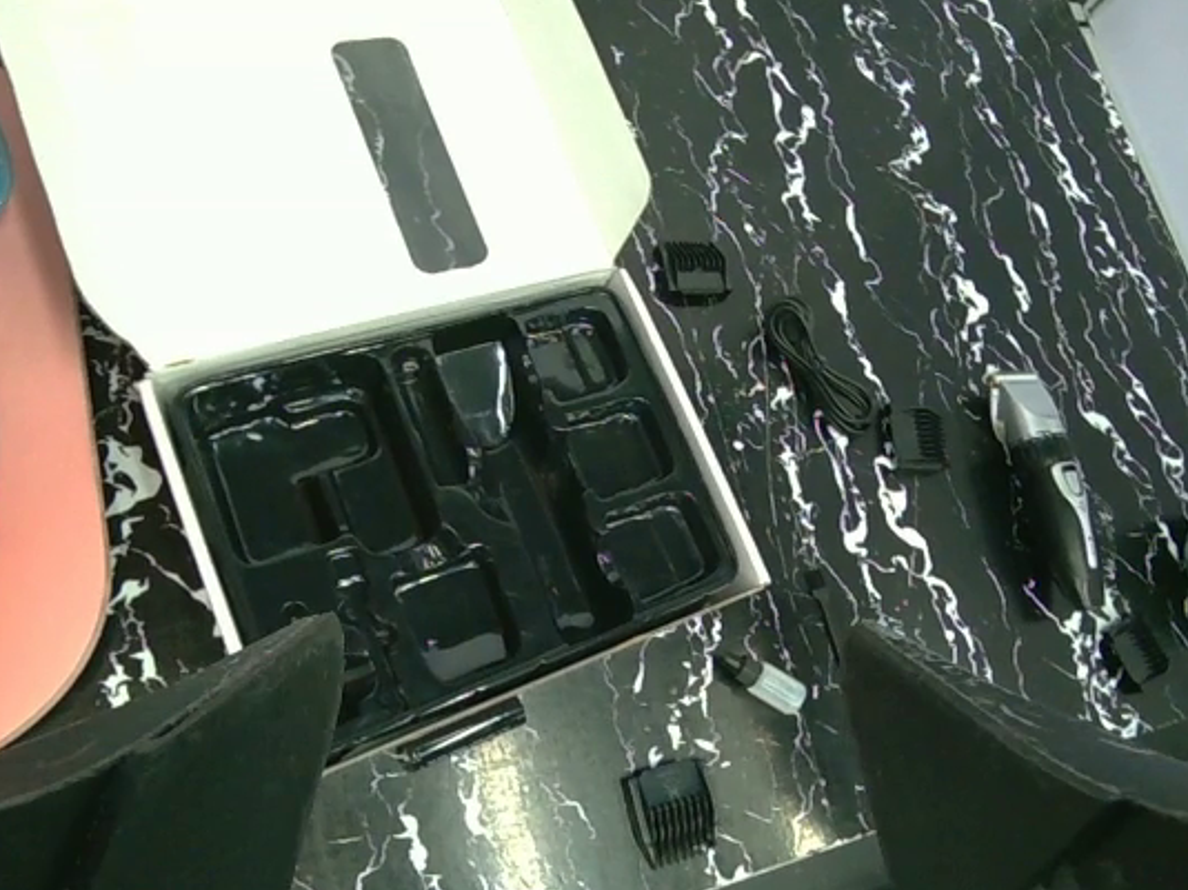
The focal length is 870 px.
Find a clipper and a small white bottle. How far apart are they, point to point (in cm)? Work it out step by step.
Clipper: at (1049, 491), depth ≈ 60.3 cm
Small white bottle: at (764, 684), depth ≈ 51.6 cm
Offset in the image plane ≈ 24.6 cm
Depth offset = 60.3 - 51.6 = 8.7 cm
Total distance = sqrt(offset in the image plane^2 + depth offset^2) = sqrt(24.6^2 + 8.7^2) = 26.1 cm
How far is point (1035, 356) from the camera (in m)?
0.685
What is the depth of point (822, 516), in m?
0.581
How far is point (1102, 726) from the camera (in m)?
0.604
